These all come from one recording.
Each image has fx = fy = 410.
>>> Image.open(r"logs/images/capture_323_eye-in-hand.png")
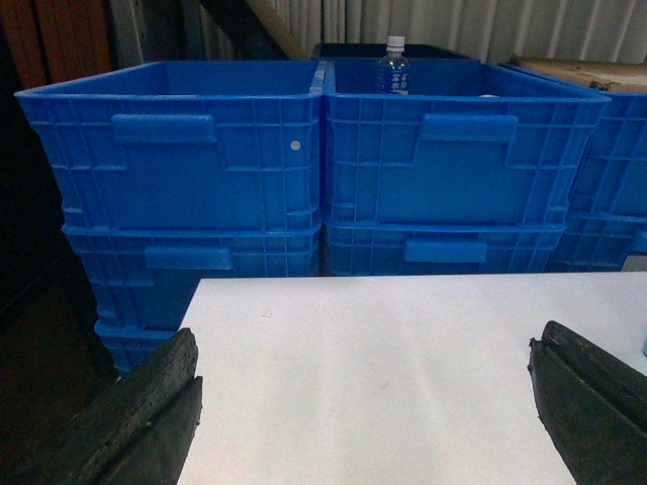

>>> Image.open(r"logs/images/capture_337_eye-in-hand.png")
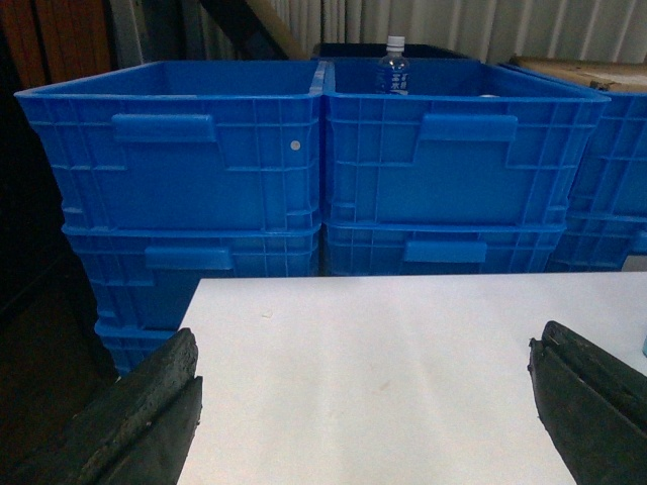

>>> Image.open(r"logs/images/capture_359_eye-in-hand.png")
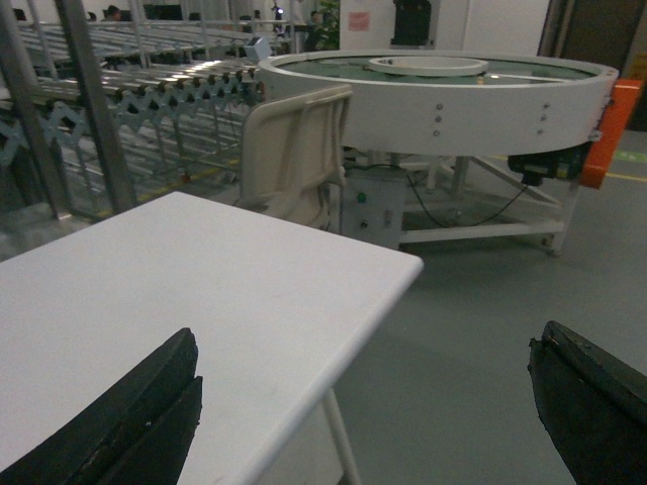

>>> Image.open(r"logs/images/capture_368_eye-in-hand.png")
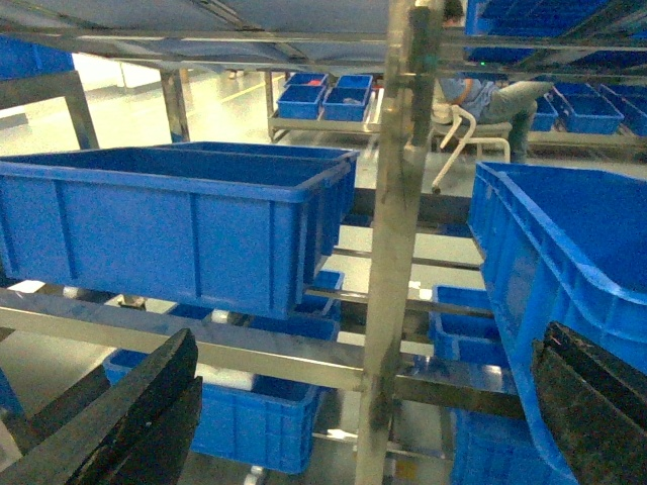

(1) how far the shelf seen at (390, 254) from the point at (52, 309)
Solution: Close to 464 mm.
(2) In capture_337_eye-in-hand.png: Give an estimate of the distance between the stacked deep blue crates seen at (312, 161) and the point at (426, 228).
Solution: The distance is about 165 mm.
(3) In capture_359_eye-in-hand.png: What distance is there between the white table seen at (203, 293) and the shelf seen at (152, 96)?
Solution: It comes to 1509 mm.
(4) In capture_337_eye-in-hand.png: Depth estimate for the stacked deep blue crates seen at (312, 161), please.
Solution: Depth: 464 mm.
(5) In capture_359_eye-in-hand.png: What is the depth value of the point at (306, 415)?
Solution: Close to 362 mm.
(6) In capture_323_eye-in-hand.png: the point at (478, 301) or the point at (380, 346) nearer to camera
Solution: The point at (380, 346), by the look of it.
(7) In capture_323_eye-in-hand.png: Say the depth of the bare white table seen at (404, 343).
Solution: It's about 412 mm away.
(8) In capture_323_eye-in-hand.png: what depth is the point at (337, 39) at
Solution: Estimated at 1771 mm.
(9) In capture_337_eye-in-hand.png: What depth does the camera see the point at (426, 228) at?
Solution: The camera is 510 mm from the point at (426, 228).
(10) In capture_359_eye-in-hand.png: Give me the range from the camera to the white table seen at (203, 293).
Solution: Around 497 mm.
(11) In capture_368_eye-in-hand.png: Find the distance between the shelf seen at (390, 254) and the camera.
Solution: It's about 375 mm away.
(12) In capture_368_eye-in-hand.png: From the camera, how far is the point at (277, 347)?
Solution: 487 mm from the camera.
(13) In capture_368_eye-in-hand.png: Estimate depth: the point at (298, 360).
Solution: Around 469 mm.
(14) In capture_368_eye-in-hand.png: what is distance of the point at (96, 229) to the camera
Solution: The depth is 537 mm.
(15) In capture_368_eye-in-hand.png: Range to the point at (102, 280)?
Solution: That's 567 mm.
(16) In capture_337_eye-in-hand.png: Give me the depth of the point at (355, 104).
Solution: Roughly 439 mm.
